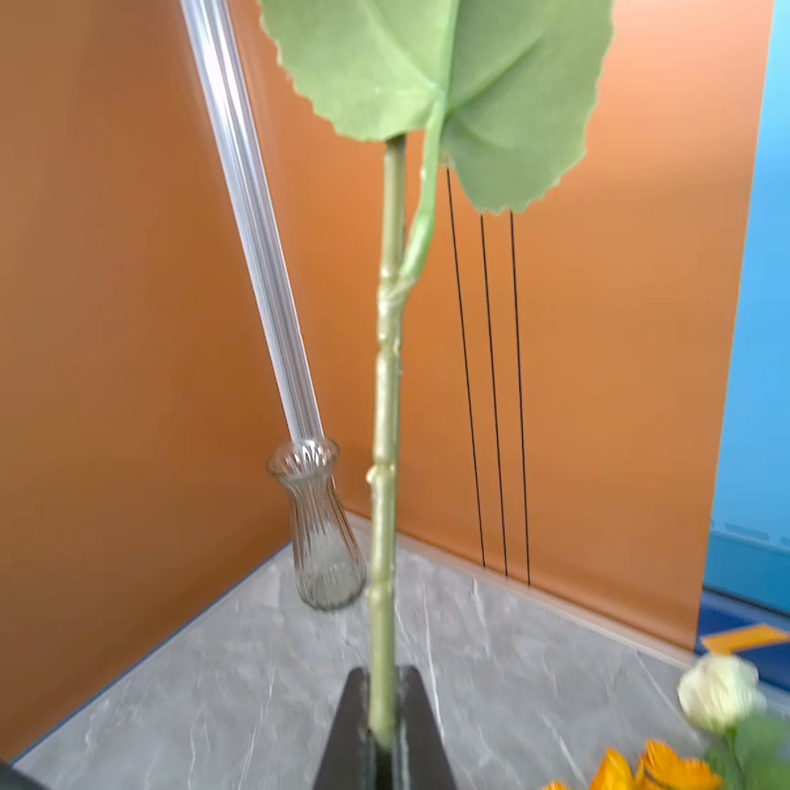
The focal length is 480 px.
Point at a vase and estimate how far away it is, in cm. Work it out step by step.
Pixel: (331, 568)
Edge pixels: (299, 442), (338, 608)
Apparent span = √((338 - 299)² + (608 - 442)²) = 171 px
True span ≈ 22.8 cm
Distance = focal length × true span / apparent span = 480 × 22.8 / 171 = 64.0 cm
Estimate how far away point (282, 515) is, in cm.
89.0
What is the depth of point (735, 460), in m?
0.457
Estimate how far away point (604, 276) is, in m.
0.469
